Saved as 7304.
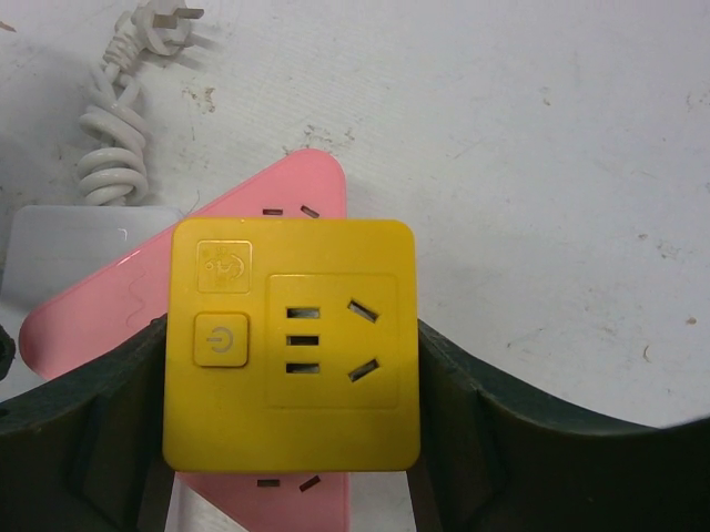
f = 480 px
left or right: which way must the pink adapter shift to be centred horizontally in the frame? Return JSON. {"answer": "right"}
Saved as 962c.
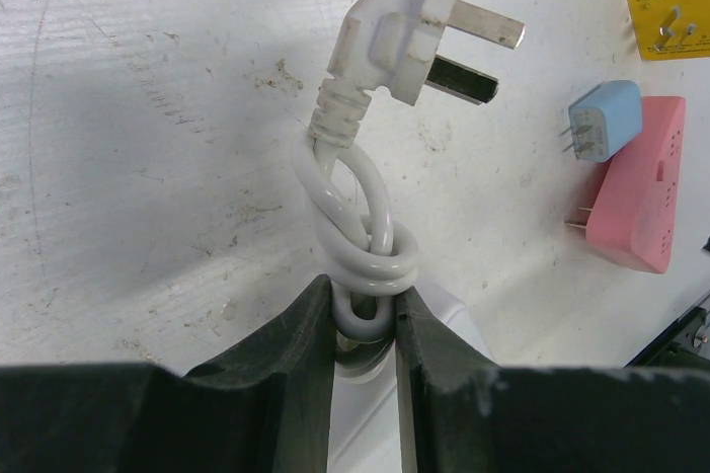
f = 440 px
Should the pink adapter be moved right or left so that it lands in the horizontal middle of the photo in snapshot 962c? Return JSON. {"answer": "left"}
